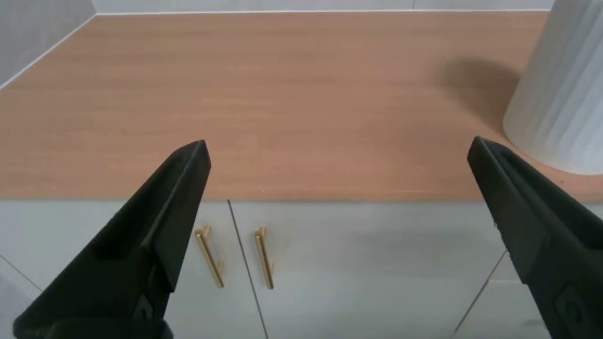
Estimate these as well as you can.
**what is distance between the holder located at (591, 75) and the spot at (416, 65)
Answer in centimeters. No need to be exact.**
~31 centimeters

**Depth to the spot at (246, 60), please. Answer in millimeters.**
~643 millimeters

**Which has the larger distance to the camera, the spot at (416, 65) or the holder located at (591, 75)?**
the spot at (416, 65)

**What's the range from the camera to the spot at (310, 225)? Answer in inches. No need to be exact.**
~18 inches

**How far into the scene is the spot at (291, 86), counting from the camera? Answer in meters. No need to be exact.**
~0.57 meters

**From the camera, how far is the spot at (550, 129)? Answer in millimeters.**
~385 millimeters

